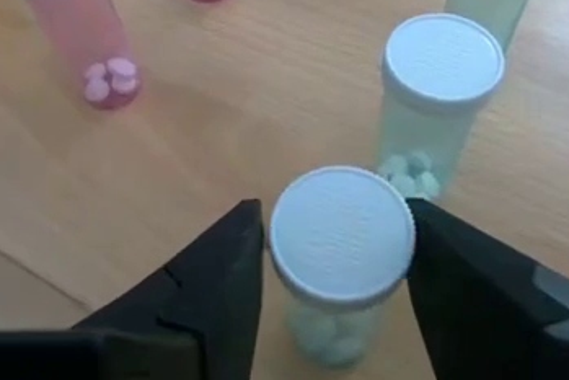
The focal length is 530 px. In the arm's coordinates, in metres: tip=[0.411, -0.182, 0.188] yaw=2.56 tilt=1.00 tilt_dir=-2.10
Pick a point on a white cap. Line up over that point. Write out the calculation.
White cap: pixel (339, 224)
Spot straight below the gripper: (342, 219)
Gap right in the picture: about 0.000 m
Gap up in the picture: about -0.009 m
Picture right, in the arm's axes = (cos(yaw), sin(yaw)) = (cos(2.56), sin(2.56)) = (-0.836, 0.549)
Picture up, in the arm's axes = (-sin(yaw), cos(yaw)) = (-0.549, -0.836)
Move = gap right * picture right + gap up * picture up = 0.000 * (-0.836, 0.549) + (-0.009) * (-0.549, -0.836) = (0.005, 0.008) m
Target = tip + move = (0.411, -0.182) + (0.005, 0.008) = (0.416, -0.174) m
Length of the move = sqrt(0.005^2 + 0.008^2) = 0.009 m
Lined up before the move (within 0.02 m)? 0.009 < 0.02, so yes
